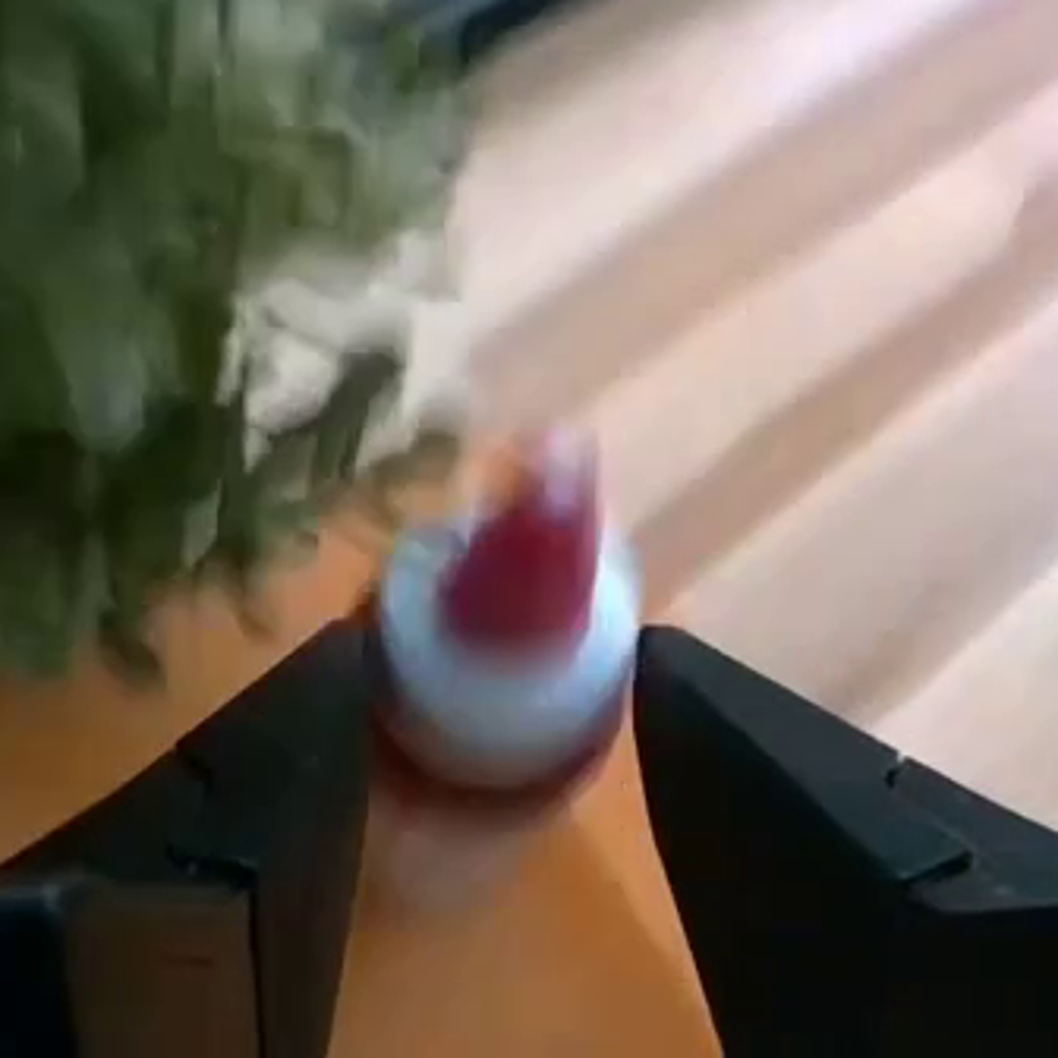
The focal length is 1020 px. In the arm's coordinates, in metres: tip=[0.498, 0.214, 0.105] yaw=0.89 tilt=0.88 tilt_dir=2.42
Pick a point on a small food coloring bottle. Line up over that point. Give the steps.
Small food coloring bottle: at (495, 634)
Where the gripper would land: (521, 677)
Offset right in the image ≈ -0.004 m
Offset up in the image ≈ 0.000 m
Image right, in the arm's axes = (cos(yaw), sin(yaw)) = (cos(0.89), sin(0.89)) = (0.629, 0.777)
Image up, in the arm's axes = (-sin(yaw), cos(yaw)) = (-0.777, 0.629)
Move = offset right × image right + offset up × image up = -0.004 × (0.629, 0.777) + 0.000 × (-0.777, 0.629) = (-0.003, -0.003) m
Target = tip + move = (0.498, 0.214) + (-0.003, -0.003) = (0.495, 0.211) m
Length of the move = √((-0.003)² + (-0.003)²) = 0.004 m
Lined up to begin with (within 0.02 m)? 0.004 < 0.02, so yes
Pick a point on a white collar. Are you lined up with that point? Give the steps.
White collar: at (495, 710)
Where the gripper would land: (521, 677)
Offset right in the image ≈ -0.004 m
Offset up in the image ≈ -0.006 m
Image right, in the arm's axes = (cos(yaw), sin(yaw)) = (cos(0.89), sin(0.89)) = (0.629, 0.777)
Image up, in the arm's axes = (-sin(yaw), cos(yaw)) = (-0.777, 0.629)
Move = offset right × image right + offset up × image up = -0.004 × (0.629, 0.777) + (-0.006) × (-0.777, 0.629) = (0.002, -0.007) m
Target = tip + move = (0.498, 0.214) + (0.002, -0.007) = (0.500, 0.207) m
Length of the move = √(0.002² + (-0.007)²) = 0.007 m
Lined up (within 0.02 m)? 0.007 < 0.02, so yes
